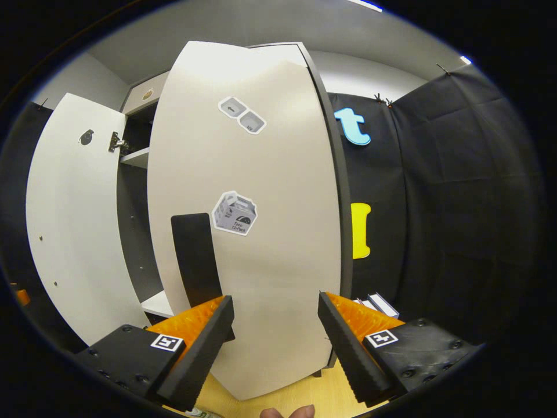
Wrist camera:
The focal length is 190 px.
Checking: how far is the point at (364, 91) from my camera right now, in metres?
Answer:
0.995 metres
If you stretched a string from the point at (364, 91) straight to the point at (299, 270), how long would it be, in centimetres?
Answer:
143.6 centimetres
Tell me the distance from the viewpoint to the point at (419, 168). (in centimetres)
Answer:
80.5 centimetres
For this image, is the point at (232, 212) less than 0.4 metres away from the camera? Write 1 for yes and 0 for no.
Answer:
1
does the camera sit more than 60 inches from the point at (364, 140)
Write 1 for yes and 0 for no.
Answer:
0
